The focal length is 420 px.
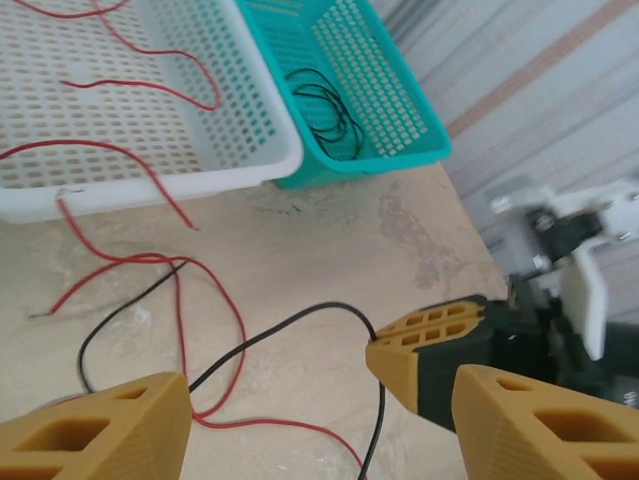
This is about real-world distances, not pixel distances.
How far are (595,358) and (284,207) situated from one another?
1.159 ft

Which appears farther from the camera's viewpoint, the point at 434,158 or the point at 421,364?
the point at 434,158

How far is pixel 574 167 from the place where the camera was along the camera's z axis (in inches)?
26.15

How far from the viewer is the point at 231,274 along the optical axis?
16.04 inches

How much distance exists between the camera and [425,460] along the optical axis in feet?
1.477

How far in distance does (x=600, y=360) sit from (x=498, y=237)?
2.039 feet

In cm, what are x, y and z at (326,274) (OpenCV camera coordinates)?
(0.8, 4.0, 47.9)

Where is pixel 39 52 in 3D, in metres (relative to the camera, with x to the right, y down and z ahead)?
(-0.260, -0.174, 0.378)

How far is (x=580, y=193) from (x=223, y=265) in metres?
0.312

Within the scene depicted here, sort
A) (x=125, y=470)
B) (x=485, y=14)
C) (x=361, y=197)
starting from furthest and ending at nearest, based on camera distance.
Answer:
(x=485, y=14) > (x=361, y=197) > (x=125, y=470)

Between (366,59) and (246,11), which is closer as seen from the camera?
(246,11)

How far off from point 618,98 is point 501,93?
0.563 ft

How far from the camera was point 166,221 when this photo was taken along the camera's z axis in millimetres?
391

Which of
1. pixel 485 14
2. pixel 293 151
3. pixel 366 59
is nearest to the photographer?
pixel 293 151

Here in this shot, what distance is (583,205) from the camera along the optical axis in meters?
0.169

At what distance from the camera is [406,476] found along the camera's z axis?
1.401 ft

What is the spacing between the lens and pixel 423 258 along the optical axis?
1.960 feet

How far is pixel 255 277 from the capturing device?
423 millimetres

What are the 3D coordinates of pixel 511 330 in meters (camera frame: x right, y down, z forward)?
(0.089, 0.042, 0.196)

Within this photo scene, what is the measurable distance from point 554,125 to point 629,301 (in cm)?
29.7

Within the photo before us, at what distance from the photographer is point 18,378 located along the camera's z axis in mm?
279

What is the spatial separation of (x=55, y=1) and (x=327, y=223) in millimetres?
368

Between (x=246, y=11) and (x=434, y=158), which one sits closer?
(x=246, y=11)
